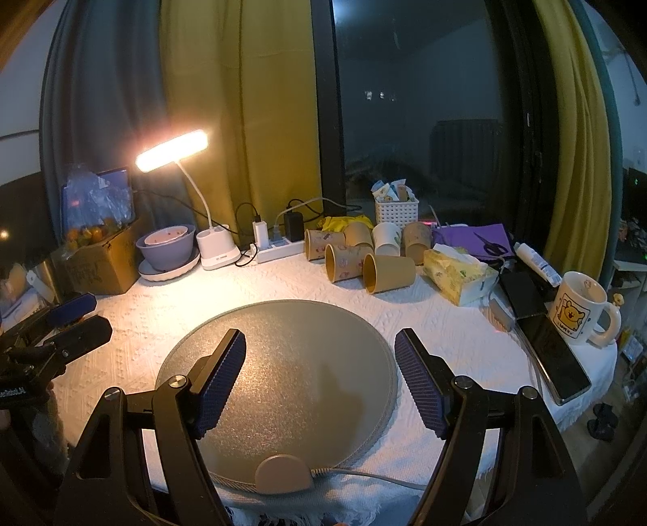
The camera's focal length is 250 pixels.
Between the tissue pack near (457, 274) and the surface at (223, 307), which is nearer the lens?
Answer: The tissue pack near (457, 274).
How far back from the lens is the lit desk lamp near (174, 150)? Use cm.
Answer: 38.5 centimeters.
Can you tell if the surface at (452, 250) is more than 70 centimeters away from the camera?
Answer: No.
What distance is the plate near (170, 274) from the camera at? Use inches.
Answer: 19.9 inches.
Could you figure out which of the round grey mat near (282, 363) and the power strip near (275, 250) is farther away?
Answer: The power strip.
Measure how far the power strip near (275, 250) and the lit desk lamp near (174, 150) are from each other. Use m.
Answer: 0.330 meters.
